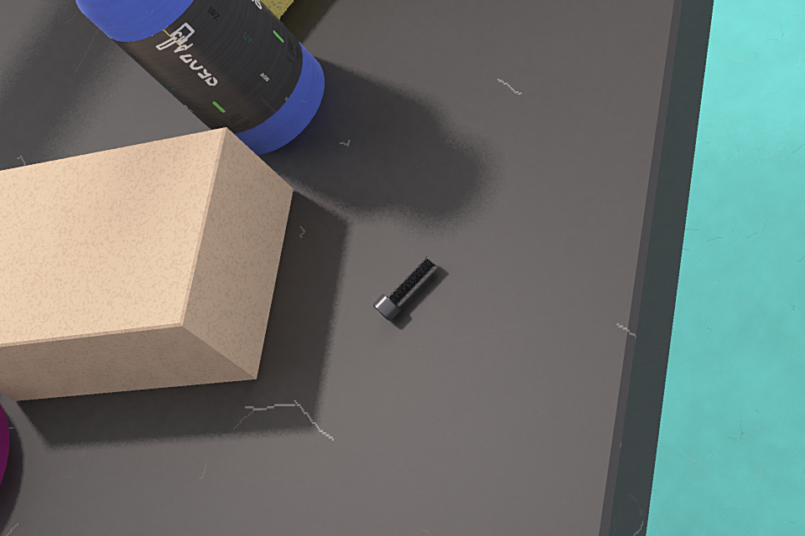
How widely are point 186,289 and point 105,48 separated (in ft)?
0.615

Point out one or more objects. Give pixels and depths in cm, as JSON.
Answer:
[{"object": "box", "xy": [138, 267], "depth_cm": 47.7}]

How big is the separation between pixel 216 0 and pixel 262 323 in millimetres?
108

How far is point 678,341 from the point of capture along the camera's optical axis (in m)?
1.284

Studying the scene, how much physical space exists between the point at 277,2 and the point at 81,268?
13.6cm

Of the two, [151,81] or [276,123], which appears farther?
[151,81]

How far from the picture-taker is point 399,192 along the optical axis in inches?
19.53

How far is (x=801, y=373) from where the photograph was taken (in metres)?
1.215

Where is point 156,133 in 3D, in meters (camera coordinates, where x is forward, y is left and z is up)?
(0.571, 0.095, 0.052)

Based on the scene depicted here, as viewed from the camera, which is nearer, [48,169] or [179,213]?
[179,213]

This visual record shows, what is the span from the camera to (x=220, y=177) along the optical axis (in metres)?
0.483

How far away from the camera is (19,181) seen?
1.731 feet

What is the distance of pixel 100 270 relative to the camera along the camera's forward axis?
485 millimetres

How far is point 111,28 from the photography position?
47.9cm

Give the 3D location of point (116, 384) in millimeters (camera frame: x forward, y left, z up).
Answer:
(510, 98, -40)

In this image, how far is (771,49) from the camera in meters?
1.377

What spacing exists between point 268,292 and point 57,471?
9.8 centimetres

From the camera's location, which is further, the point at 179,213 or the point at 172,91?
the point at 172,91
